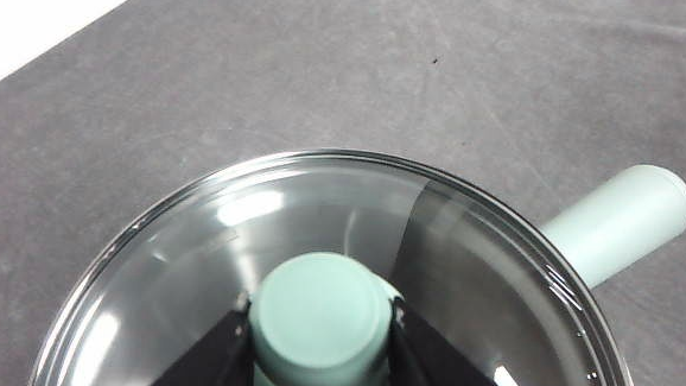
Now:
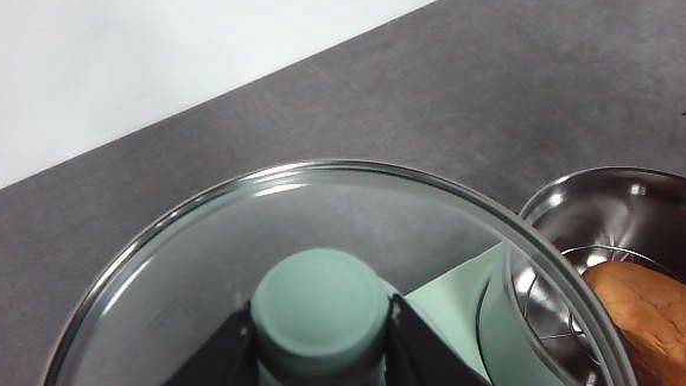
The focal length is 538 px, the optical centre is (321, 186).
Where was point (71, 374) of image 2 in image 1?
moved
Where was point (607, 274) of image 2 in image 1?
hidden
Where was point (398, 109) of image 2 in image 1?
[80, 146]
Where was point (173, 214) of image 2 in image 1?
moved
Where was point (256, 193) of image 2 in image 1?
moved
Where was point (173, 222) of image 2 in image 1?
moved
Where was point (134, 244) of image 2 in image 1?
moved
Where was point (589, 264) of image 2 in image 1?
hidden
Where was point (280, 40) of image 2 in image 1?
out of view
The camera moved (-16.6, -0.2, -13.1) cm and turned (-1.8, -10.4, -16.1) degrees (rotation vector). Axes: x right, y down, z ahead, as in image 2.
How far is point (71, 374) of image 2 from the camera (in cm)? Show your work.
In image 1: it moved, so can't triangulate
Estimated depth ~ 15.6 cm
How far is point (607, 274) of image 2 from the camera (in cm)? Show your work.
In image 1: hidden, so can't triangulate
Estimated depth ~ 29.5 cm
